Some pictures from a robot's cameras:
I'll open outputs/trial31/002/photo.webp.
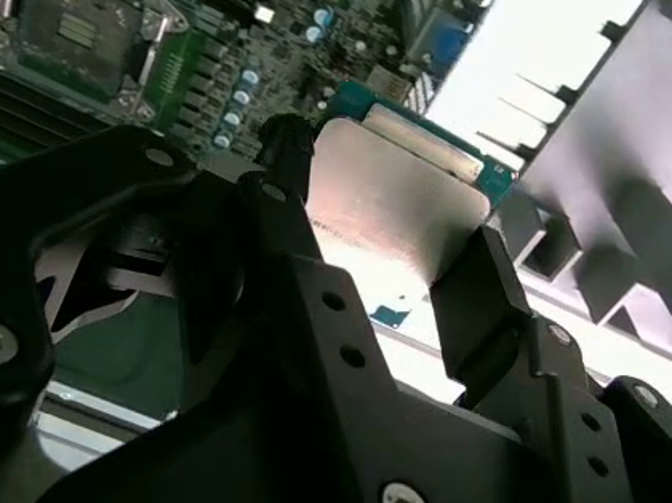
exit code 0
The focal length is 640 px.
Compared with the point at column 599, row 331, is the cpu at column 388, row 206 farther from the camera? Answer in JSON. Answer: {"value": false}
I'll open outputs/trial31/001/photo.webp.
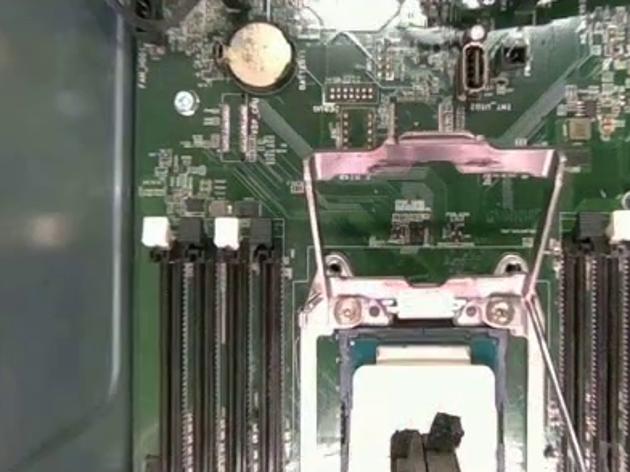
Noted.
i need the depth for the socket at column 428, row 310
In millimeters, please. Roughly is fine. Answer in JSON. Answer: {"value_mm": 195}
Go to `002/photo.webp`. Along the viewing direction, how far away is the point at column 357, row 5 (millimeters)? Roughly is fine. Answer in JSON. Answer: {"value_mm": 316}
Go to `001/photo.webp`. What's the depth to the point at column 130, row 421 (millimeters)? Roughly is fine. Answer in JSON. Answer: {"value_mm": 212}
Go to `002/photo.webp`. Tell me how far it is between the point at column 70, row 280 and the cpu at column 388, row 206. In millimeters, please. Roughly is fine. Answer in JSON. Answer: {"value_mm": 76}
